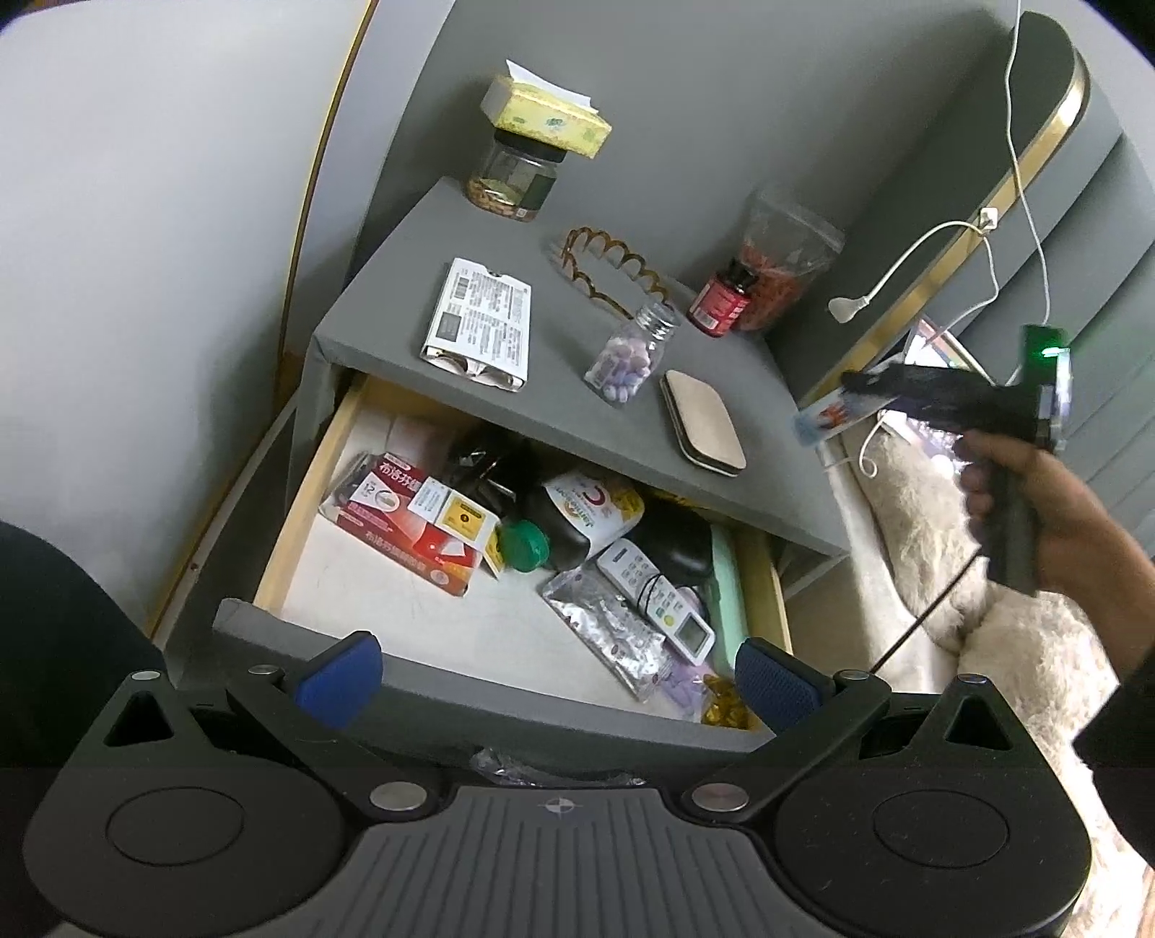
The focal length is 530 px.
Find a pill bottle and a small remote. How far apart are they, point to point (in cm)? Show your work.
Pill bottle: at (571, 516), depth ≈ 43.4 cm
Small remote: at (632, 571), depth ≈ 47.7 cm
Gap in the image plane ≈ 7.5 cm
Depth gap = 47.7 - 43.4 = 4.3 cm
Total distance = √(gap in the image plane² + depth gap²) = √(7.5² + 4.3²) = 8.6 cm
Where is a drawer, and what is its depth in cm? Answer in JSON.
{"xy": [323, 581], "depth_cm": 35.1}
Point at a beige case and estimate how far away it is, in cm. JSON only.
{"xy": [704, 428], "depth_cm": 42.8}
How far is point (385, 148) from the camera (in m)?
0.554
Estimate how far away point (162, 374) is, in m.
0.336
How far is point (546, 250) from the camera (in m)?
0.543
